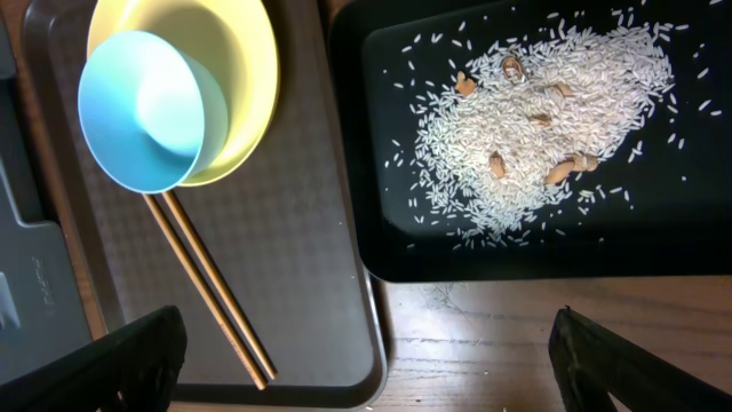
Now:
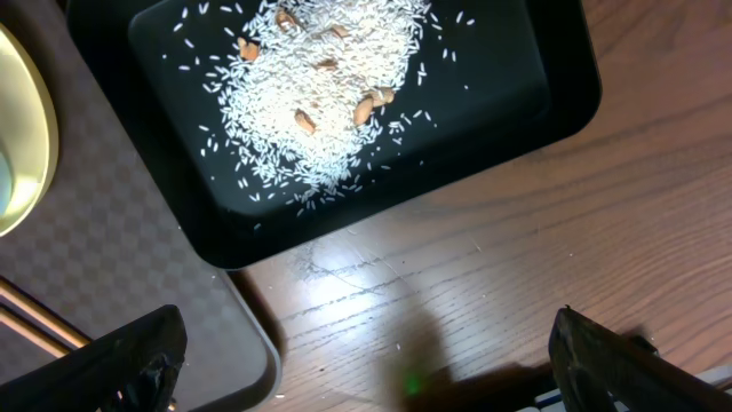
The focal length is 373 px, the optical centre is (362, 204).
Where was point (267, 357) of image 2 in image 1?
[372, 367]
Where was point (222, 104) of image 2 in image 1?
[421, 127]
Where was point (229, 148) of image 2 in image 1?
[412, 167]
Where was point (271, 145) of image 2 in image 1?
[453, 177]
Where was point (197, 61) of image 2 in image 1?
[412, 82]
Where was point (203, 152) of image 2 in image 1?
[386, 164]
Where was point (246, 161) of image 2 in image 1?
[423, 184]
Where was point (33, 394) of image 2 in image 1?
on the gripper
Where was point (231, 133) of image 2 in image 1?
[419, 154]
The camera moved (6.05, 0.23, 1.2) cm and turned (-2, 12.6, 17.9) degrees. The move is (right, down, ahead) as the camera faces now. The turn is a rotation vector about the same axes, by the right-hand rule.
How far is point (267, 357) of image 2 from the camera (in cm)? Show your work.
In image 1: (372, 367)
Lens distortion: small
With the camera's turn undone = (372, 367) rotated by (2, -12.6, -17.9) degrees = (339, 354)
Parallax in x = 339 - 267 = 72 px
Pixels from centre = 339 - 362 = -23 px
Depth = (focal length · move right - pixels from centre · move ahead) / parallax = (373 · 6.05 - (-23) · 1.2) / 72 = (2256.65 - (-27.6)) / 72 = 2284.25 / 72 = 31.7 cm
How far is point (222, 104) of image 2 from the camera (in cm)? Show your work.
In image 1: (421, 127)
Lens distortion: small
With the camera's turn undone = (421, 127) rotated by (2, -12.6, -17.9) degrees = (311, 112)
Parallax in x = 311 - 222 = 89 px
Pixels from centre = 311 - 362 = -51 px
Depth = (focal length · move right - pixels from centre · move ahead) / parallax = (373 · 6.05 - (-51) · 1.2) / 89 = (2256.65 - (-61.2)) / 89 = 2317.85 / 89 = 26.0 cm
